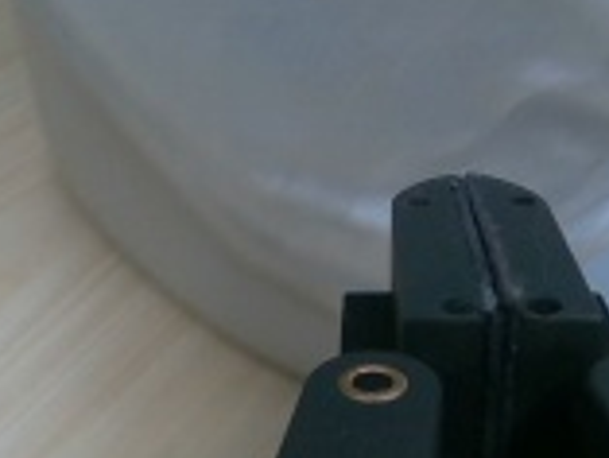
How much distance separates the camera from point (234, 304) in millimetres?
238

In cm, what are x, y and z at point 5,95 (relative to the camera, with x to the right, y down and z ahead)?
(-10.7, -4.9, 31.2)

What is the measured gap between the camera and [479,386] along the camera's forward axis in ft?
0.265

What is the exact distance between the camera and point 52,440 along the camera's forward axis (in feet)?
0.755

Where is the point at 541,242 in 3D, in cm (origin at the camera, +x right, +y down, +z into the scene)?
(2.7, 0.2, 9.3)

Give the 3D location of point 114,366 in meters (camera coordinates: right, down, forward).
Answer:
(-0.053, 0.038, 0.245)

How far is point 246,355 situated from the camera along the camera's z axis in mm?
250

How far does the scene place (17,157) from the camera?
0.961 ft

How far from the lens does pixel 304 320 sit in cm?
22.5

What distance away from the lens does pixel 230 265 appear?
22.5cm

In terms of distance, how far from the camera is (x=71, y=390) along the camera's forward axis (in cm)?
23.9

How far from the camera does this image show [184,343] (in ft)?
0.824
